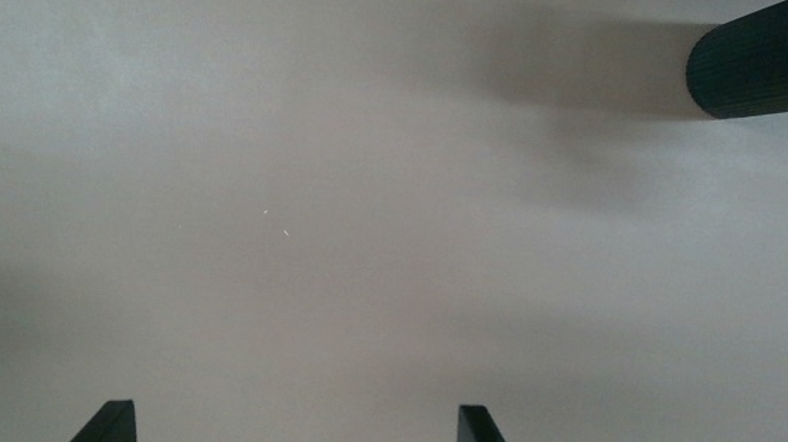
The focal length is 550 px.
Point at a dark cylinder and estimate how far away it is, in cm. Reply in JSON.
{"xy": [739, 61], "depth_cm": 45.9}
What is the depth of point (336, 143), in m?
0.559
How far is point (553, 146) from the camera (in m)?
0.559
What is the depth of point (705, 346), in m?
0.581
